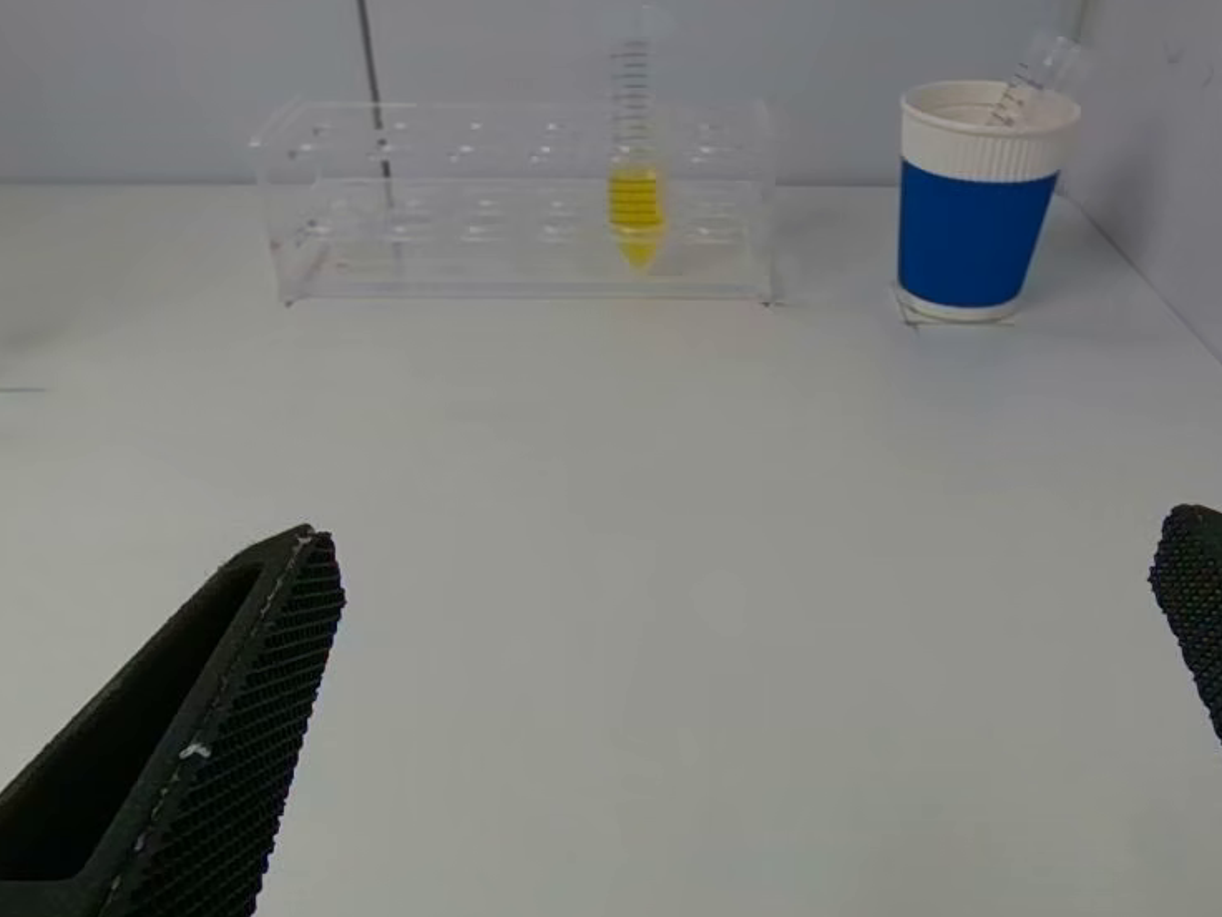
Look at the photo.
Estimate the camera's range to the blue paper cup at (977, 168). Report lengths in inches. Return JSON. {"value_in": 17.9}
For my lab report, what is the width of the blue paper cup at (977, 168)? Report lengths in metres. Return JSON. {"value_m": 0.063}
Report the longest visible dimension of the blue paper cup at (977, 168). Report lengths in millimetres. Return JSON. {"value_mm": 109}
